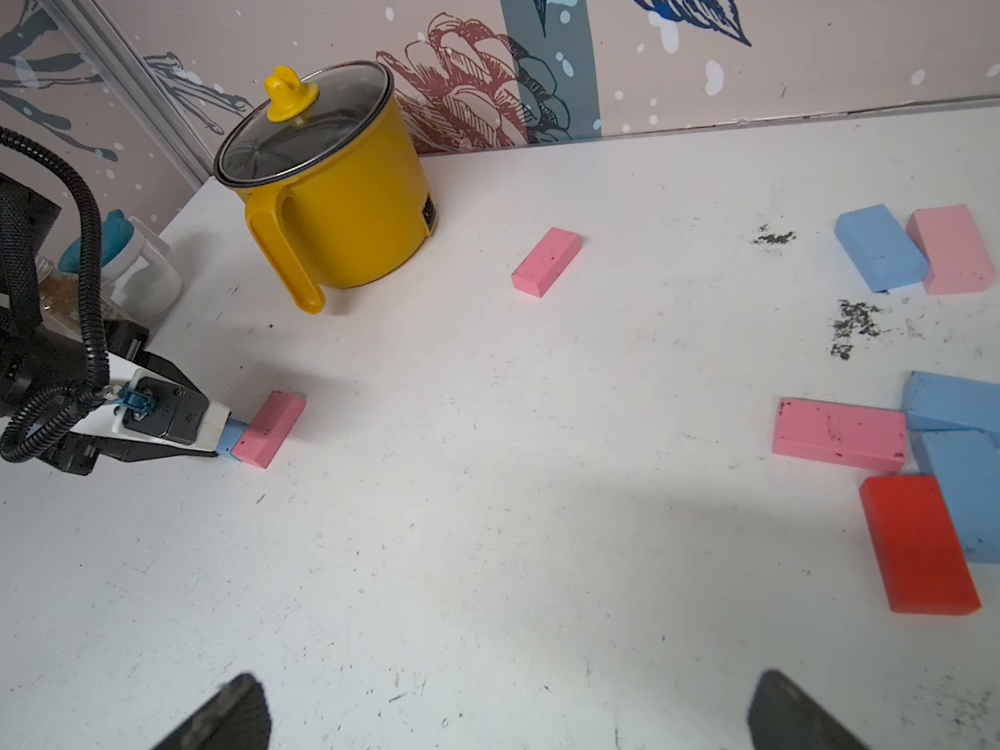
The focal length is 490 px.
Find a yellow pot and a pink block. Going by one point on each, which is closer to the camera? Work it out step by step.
Yellow pot: pixel (317, 160), depth ≈ 37.7 cm
Pink block: pixel (823, 432), depth ≈ 27.0 cm
Compare the depths: 27.0 < 37.7
Closer: pink block
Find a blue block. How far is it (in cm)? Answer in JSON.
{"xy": [957, 456], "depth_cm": 24.6}
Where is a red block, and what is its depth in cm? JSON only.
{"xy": [928, 582], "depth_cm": 22.3}
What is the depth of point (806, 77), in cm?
43.9
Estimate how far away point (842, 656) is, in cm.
22.9
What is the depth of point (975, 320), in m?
0.293
